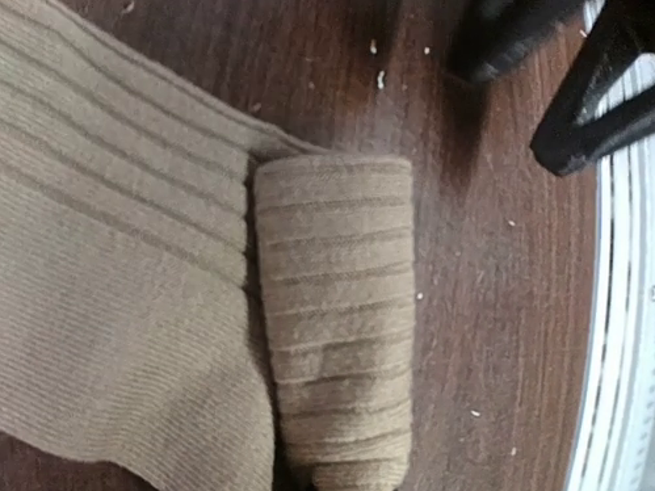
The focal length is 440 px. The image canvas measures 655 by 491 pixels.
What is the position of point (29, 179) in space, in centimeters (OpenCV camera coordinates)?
(-5.3, -1.2, 6.6)

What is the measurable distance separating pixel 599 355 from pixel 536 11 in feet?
0.561

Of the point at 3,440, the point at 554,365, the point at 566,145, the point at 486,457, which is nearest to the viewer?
the point at 3,440

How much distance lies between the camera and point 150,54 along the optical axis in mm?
81

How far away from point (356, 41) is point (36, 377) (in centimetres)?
10.6

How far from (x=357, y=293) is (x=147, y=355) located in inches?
1.58

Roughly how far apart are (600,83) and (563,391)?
0.410 feet

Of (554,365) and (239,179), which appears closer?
(239,179)

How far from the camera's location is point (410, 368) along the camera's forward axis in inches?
3.31

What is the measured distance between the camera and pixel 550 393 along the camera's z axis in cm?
15.6

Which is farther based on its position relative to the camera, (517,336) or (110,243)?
(517,336)

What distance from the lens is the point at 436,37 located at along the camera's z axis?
0.413 feet

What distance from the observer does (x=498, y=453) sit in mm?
137

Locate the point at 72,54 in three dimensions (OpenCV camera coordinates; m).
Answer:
(-0.049, -0.037, 0.071)

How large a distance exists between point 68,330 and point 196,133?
0.044 m

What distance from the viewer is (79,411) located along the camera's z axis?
67mm

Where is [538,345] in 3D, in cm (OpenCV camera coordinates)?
(8.0, 3.7, 15.0)

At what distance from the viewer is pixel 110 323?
0.233ft

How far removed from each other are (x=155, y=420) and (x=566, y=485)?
7.61 inches

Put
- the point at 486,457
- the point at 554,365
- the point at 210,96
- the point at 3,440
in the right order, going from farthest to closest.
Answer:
1. the point at 554,365
2. the point at 486,457
3. the point at 210,96
4. the point at 3,440

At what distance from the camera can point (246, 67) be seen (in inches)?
3.63

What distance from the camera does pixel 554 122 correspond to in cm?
11.4
